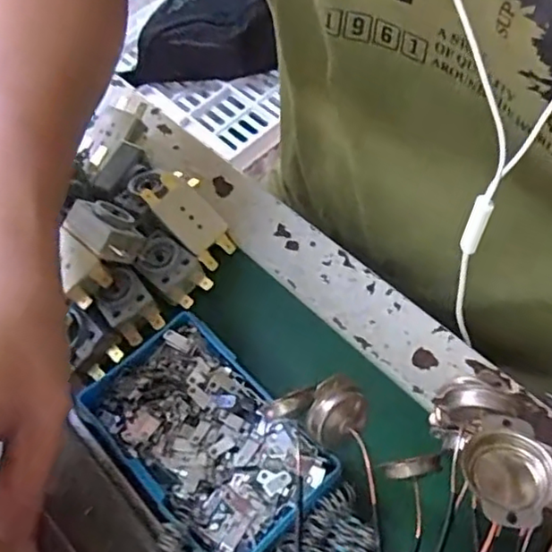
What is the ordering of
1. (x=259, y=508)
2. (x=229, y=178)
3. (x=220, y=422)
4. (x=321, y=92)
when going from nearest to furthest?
(x=259, y=508), (x=220, y=422), (x=321, y=92), (x=229, y=178)

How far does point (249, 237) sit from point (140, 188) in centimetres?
7.2

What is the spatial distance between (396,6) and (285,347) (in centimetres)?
18.6

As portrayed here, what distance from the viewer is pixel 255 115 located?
0.724 metres

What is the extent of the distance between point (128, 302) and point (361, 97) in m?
0.166

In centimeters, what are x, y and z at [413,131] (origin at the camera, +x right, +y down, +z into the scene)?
(7.0, -7.4, 31.0)

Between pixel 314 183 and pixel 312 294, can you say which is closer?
pixel 312 294

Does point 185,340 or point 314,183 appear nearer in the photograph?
point 185,340

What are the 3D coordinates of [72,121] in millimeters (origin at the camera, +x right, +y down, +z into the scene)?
(-101, -77, 307)

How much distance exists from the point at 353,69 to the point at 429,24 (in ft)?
0.179

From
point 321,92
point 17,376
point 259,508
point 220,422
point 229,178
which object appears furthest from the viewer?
point 229,178

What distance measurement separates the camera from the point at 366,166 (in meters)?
0.345

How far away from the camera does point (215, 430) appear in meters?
0.300

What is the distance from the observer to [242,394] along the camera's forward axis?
0.304m

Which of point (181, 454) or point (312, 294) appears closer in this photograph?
point (181, 454)

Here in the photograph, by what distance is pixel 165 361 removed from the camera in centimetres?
31.3

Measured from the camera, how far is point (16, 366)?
222 mm

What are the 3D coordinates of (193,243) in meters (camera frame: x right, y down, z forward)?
(-0.046, -0.019, 0.351)

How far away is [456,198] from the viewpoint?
317mm

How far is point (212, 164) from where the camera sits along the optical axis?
40.1cm

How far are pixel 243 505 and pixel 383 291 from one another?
13.4cm

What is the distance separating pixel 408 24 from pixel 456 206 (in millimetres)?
98

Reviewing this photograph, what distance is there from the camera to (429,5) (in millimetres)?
251
